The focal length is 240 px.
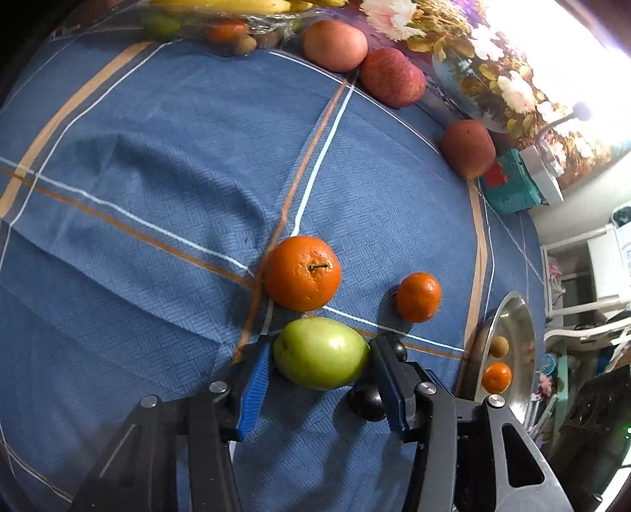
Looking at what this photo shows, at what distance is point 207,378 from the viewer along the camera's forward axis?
109mm

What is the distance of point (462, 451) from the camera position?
60 mm

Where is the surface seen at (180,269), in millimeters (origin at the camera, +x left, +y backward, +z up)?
(73, -113, 4)

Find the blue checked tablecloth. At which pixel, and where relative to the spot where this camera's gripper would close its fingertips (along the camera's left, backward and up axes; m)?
(158, 158), offset (0.097, 0.021, 0.107)

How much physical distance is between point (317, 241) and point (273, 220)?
0.114ft

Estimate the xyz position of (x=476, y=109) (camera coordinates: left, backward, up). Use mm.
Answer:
(-231, -235, 247)

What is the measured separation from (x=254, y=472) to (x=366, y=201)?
0.203m

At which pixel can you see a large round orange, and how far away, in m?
[303, 273], 0.113 m

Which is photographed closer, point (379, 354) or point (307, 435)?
point (379, 354)

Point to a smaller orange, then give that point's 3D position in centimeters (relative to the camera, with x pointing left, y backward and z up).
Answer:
(418, 297), at (-6.6, -15.2, -1.4)

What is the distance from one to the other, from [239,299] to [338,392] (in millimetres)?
83

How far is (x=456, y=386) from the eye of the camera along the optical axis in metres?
0.191

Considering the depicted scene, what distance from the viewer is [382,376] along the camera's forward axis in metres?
0.095

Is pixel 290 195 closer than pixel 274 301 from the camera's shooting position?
No

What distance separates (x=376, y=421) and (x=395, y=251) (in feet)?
0.407

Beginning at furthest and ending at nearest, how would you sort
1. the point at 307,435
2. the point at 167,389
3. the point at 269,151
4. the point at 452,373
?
the point at 452,373 > the point at 269,151 > the point at 307,435 > the point at 167,389

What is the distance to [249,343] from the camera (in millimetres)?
123

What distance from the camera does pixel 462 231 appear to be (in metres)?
0.227

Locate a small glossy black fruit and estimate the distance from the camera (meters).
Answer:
(367, 402), 0.129 meters

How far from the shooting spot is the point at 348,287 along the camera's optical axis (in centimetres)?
15.7

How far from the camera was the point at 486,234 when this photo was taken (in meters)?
0.257

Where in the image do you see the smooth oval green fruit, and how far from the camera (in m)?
(322,353), 0.103 m
